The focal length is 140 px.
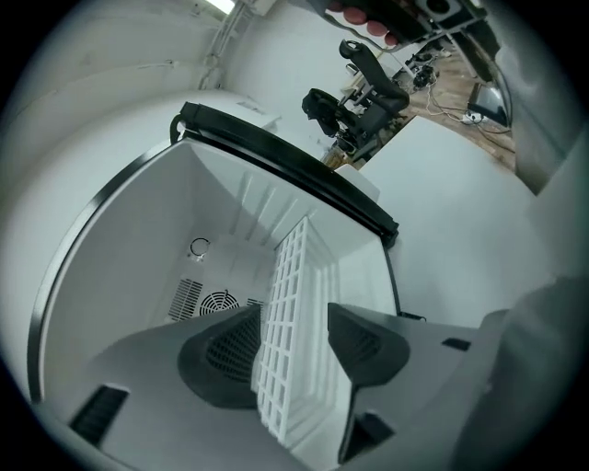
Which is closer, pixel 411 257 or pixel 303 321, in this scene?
pixel 411 257

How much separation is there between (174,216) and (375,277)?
0.41 metres

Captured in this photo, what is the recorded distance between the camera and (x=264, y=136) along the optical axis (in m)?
0.18

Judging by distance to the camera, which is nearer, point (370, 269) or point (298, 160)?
point (298, 160)

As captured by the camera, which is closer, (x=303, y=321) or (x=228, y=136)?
(x=228, y=136)

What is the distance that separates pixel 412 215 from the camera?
0.911 feet

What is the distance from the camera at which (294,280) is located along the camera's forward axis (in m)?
0.20

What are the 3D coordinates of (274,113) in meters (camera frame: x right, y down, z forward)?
(-0.364, -2.391, 2.191)

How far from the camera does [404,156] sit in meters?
0.35

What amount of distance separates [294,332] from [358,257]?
237mm

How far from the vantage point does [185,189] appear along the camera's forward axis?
206mm

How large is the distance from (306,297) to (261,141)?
361mm

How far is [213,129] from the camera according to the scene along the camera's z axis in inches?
6.17

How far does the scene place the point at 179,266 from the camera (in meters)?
0.25

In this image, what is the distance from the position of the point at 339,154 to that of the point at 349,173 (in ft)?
8.37

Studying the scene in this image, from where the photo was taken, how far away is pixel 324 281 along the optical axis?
0.38 metres

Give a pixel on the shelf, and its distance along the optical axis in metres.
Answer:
[286,277], 0.215 metres

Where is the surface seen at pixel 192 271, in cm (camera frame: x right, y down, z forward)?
(-21.9, 8.0, 25.9)
